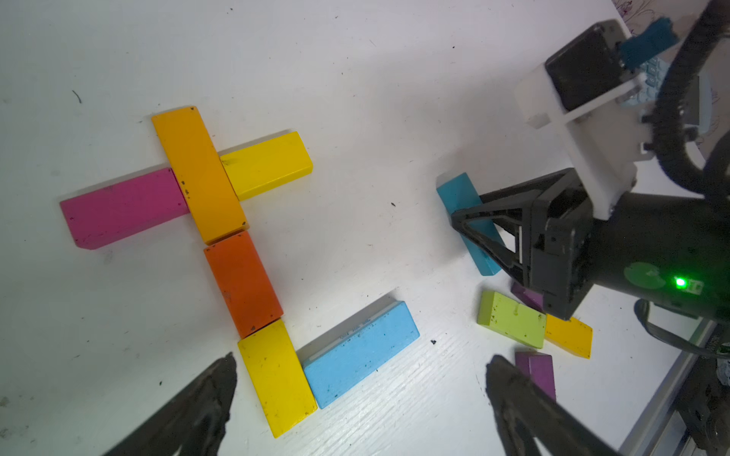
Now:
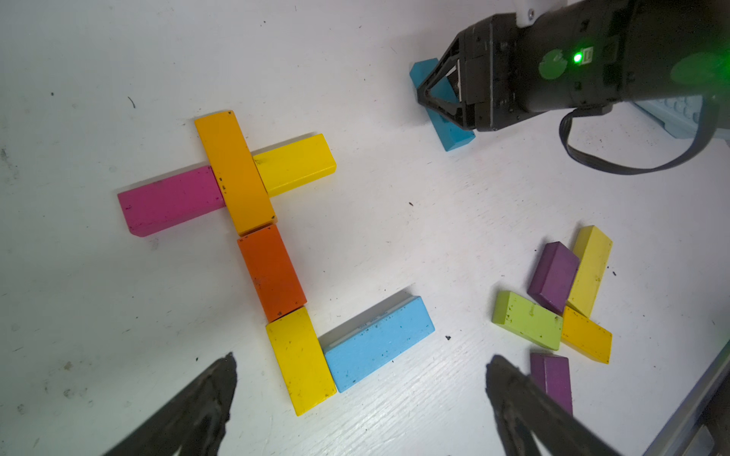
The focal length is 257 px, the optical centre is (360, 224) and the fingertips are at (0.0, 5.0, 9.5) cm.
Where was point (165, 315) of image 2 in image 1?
[122, 336]
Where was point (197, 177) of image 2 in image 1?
[155, 180]
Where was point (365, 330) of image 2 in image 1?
[347, 341]
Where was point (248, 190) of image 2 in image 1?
[215, 195]
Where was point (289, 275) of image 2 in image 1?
[263, 286]
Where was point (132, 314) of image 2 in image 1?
[82, 338]
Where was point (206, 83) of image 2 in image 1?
[165, 76]
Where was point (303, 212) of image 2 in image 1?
[277, 217]
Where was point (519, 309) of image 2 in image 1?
[503, 309]
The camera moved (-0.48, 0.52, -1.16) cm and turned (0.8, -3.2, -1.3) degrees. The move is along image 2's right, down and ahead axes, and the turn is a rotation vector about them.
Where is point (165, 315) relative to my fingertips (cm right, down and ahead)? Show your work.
Match in image 1: (122, 336)
Lens distortion: small
With the camera's turn undone = (122, 336) rotated by (-0.8, 3.2, 1.3) degrees = (144, 330)
Parallax in x = 144 - 165 = -21 px
Pixels from centre = 144 - 360 = -216 px
Depth = (focal length × move right - pixels from centre × move ahead) / parallax = (257 × (-0.48) - (-216) × (-1.16)) / (-21) = (-123.36 - 250.56) / (-21) = -373.92 / (-21) = 17.8 cm
Right of the camera ≈ -13.6 cm
Down from the camera ≈ 5.9 cm
Offset = (right, down, depth) - fingertips = (-13.6, 5.9, 17.8) - (0.0, 5.0, 9.5) = (-13.6, 0.9, 8.3) cm
Would the fingertips close on that exact spot? no
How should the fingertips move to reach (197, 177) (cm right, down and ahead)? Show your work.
Match in image 1: (155, 180)
Lens distortion: small
With the camera's turn undone = (155, 180) rotated by (-0.8, 3.2, 1.3) degrees = (179, 181)
Parallax in x = 179 - 197 = -18 px
Pixels from centre = 179 - 360 = -181 px
Depth = (focal length × move right - pixels from centre × move ahead) / parallax = (257 × (-0.48) - (-181) × (-1.16)) / (-18) = (-123.36 - 209.96) / (-18) = -333.32 / (-18) = 18.5 cm
Right of the camera ≈ -11.8 cm
Down from the camera ≈ -3.2 cm
Offset = (right, down, depth) - fingertips = (-11.8, -3.2, 18.5) - (0.0, 5.0, 9.5) = (-11.8, -8.2, 9.0) cm
Would the fingertips close on that exact spot? no
